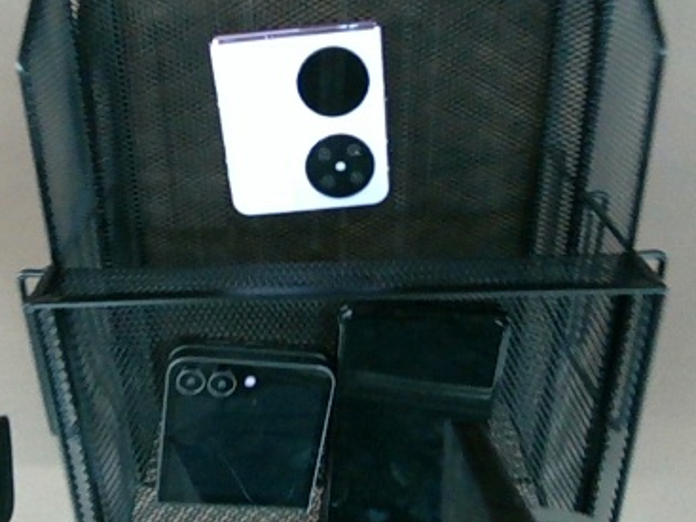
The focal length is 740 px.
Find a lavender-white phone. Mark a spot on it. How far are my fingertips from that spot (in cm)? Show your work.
Where the fingertips would meet: at (235, 439), depth ~ 16.4 cm
Lavender-white phone: at (304, 118), depth ~ 32.4 cm
Forward = object depth - fingertip depth = 32.4 - 16.4 = 16.0 cm
Right of the fingertips ~ 2.0 cm
Down from the fingertips ~ -8.3 cm
Straight-line distance = sqrt(forward**2 + right**2 + down**2) = sqrt(16.0**2 + 2.0**2 + (-8.3)**2) = 18.1 cm
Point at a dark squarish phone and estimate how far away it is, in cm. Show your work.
Location: (241, 429)
Edges: (163, 429), (324, 440)
Span in pixels = sqrt((324 - 163)**2 + (440 - 429)**2) = 161 px
Actual span ~ 7.1 cm
Depth = focal length * actual span / span in pixels = 740 * 7.1 / 161 = 32.6 cm
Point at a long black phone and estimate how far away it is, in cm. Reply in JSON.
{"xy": [410, 445], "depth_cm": 32.8}
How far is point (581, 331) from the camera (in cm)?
34.9
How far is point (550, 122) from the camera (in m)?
0.404
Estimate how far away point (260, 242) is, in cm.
43.9
